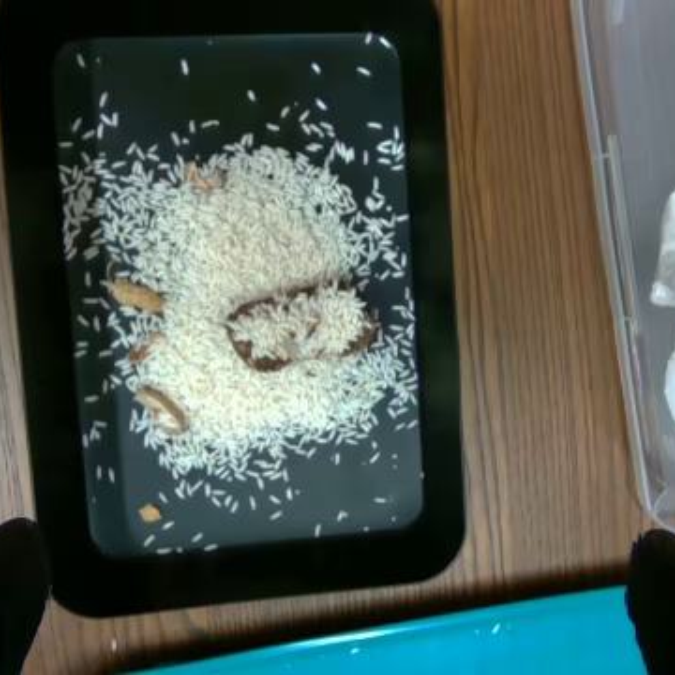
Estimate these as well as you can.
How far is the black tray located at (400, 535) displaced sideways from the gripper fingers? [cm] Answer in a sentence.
Measured sideways from the fingers, the position of the black tray located at (400, 535) is 3.0 centimetres right.
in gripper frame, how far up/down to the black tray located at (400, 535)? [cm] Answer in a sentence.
The gripper's vertical error to the black tray located at (400, 535), expressed in its own frame, is 15.6 centimetres down.
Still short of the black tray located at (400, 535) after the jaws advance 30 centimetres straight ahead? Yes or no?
No.
